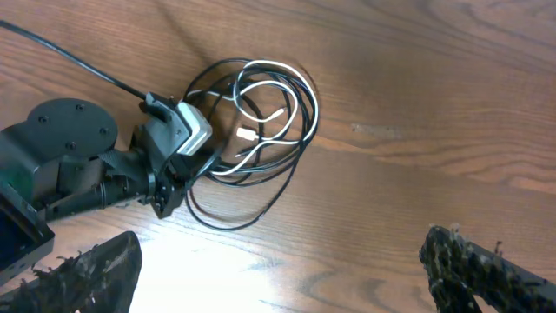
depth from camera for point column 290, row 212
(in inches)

17 in.

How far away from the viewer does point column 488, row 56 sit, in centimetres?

46 cm.

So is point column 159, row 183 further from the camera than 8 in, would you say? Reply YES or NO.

YES.

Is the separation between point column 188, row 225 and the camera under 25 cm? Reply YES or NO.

NO.

